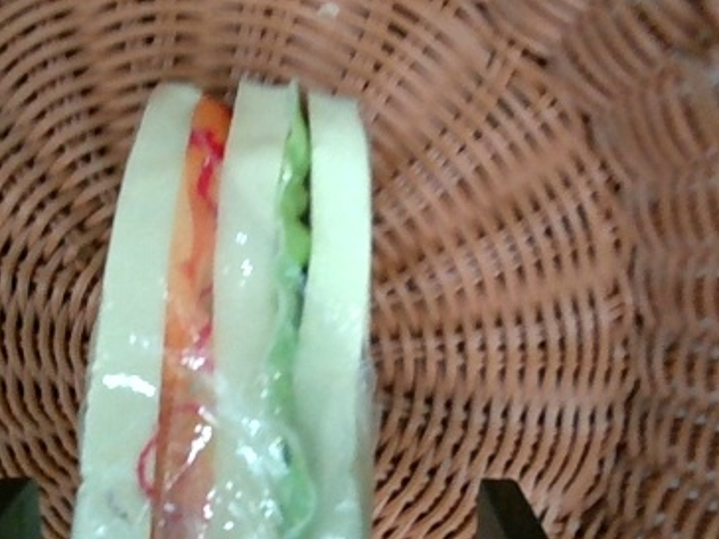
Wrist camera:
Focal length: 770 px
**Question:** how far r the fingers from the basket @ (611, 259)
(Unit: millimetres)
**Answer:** 99 mm

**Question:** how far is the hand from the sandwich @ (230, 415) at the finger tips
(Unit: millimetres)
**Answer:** 32 mm

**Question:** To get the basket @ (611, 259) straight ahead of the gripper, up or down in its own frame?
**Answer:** up

